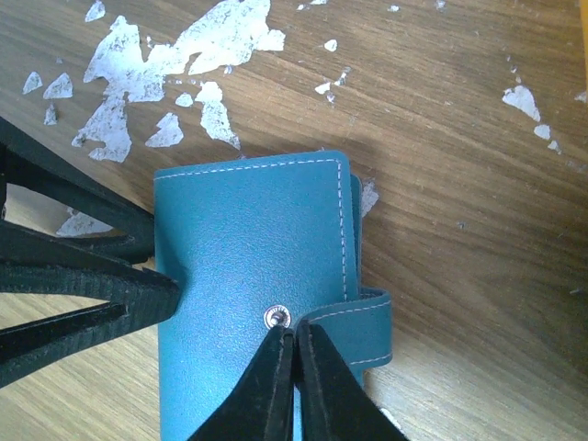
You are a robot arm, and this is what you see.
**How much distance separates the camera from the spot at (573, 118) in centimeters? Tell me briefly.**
Roughly 11.2 cm from the viewpoint.

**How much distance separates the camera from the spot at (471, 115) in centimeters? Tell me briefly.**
Around 12.0 cm.

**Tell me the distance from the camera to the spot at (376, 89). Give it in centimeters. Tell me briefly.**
About 12.8 cm from the camera.

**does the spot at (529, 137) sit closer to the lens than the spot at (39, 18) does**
yes

